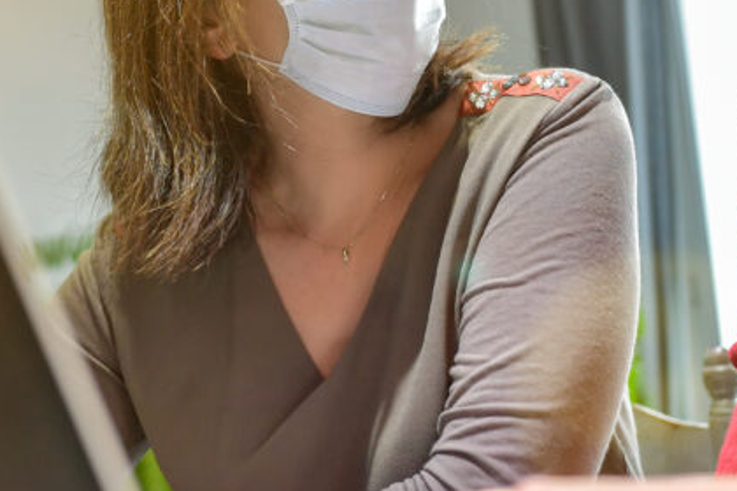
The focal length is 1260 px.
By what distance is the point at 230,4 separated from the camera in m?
1.16

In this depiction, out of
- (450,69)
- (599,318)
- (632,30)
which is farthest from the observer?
(632,30)

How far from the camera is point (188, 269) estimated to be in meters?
1.13

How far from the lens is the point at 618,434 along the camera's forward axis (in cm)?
113

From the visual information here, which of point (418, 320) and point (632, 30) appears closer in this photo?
point (418, 320)

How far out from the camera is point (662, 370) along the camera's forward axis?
7.94 ft

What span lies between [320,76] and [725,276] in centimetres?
151

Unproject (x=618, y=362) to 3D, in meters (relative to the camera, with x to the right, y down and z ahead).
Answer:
(0.20, 0.09, 1.01)

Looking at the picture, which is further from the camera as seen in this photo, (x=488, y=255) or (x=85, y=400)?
(x=488, y=255)

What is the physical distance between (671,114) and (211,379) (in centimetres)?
166

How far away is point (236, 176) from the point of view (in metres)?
1.18

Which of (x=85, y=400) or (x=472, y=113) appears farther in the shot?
(x=472, y=113)

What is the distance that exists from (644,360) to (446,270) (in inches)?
56.8

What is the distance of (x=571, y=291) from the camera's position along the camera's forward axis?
1003mm

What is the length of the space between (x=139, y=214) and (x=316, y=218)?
163mm

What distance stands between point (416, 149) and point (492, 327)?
0.23m

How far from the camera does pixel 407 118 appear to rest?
1187 millimetres

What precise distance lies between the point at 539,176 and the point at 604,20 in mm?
1626

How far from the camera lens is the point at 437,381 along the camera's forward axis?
3.42 ft

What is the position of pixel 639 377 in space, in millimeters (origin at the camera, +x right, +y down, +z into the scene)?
(504, 244, 2380)

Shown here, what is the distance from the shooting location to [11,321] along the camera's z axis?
335mm

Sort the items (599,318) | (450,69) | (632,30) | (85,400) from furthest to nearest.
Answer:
(632,30) > (450,69) > (599,318) > (85,400)

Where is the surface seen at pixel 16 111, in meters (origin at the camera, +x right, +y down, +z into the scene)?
(-0.80, -0.31, 2.85)
